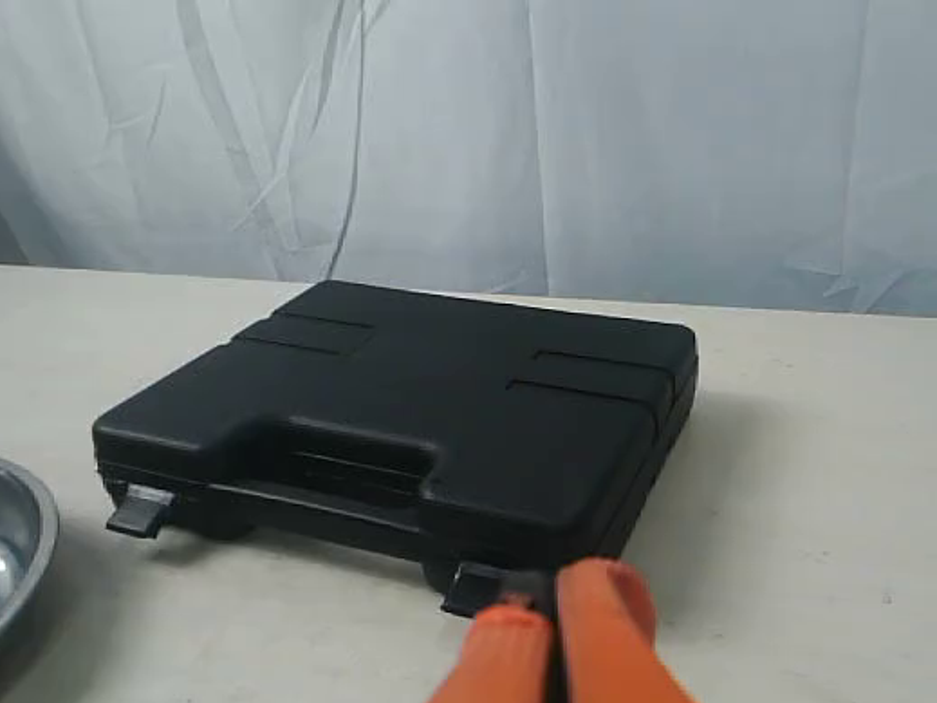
Query: Looking at this photo, what's the depth of the case at 410,416? Answer in a sentence.
Result: I'd say 45.1 centimetres.
Query: distance left right from fingers to the case at 410,416? Reply in plain English.
Result: 7.2 centimetres to the left to line up with the case at 410,416.
